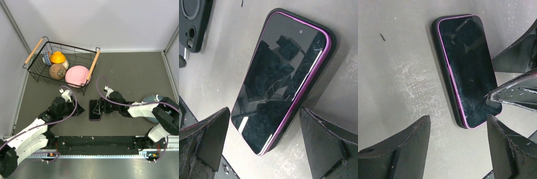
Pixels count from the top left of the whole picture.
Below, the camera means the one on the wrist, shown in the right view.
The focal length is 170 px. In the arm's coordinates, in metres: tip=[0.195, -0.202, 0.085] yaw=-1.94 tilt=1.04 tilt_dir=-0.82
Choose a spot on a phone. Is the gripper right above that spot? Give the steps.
Phone: at (468, 67)
Going straight down, the gripper lands at: (423, 114)
Error right in the image ≈ 0.057 m
Error up in the image ≈ 0.062 m
Image right, in the arm's axes = (cos(yaw), sin(yaw)) = (cos(-1.94), sin(-1.94)) = (-0.361, -0.933)
Image up, in the arm's axes = (-sin(yaw), cos(yaw)) = (0.933, -0.361)
Move = error right * image right + error up * image up = 0.057 * (-0.361, -0.933) + 0.062 * (0.933, -0.361) = (0.037, -0.076) m
Target = tip + move = (0.195, -0.202) + (0.037, -0.076) = (0.232, -0.278) m
Distance to move = sqrt(0.037^2 + (-0.076)^2) = 0.085 m
Lined up (within 0.02 m)? 0.085 >= 0.02, so no
